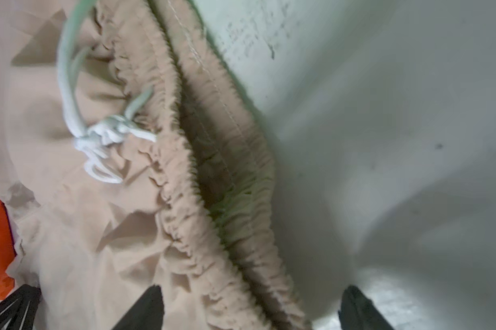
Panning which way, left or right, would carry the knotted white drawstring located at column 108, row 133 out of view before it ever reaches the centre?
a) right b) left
a) right
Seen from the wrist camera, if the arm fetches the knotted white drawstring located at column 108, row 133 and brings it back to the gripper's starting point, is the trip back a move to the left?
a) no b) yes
a) no
